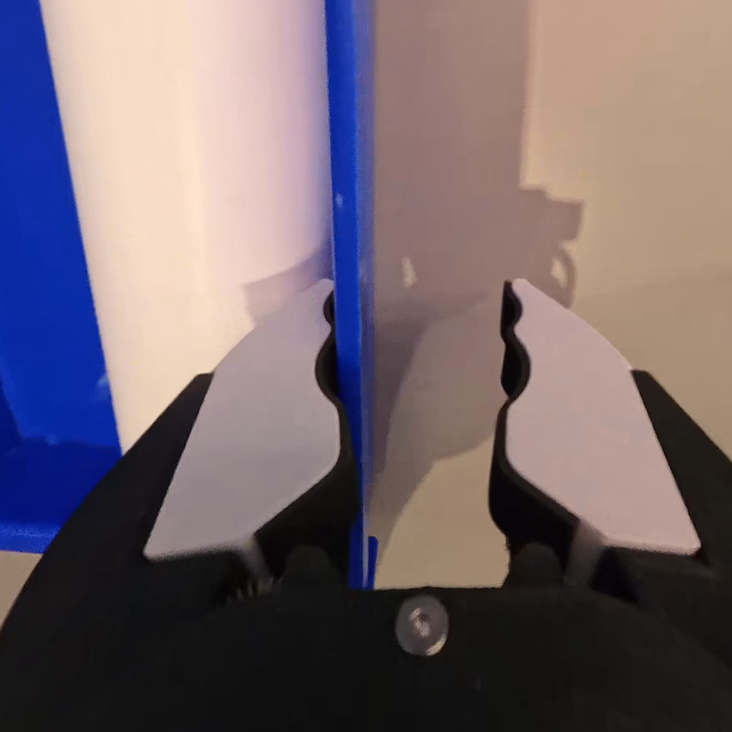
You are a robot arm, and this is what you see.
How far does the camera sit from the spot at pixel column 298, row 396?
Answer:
Close to 9.1 cm.
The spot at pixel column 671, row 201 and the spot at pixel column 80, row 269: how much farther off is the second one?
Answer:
by 6.2 cm
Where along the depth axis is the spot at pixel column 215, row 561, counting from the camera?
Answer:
About 6.8 cm.
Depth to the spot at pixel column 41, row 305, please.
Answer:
I'd say 22.7 cm.
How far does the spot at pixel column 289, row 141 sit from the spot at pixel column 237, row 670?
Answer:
It comes to 10.8 cm.
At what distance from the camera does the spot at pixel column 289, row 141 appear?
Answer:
About 11.3 cm from the camera.
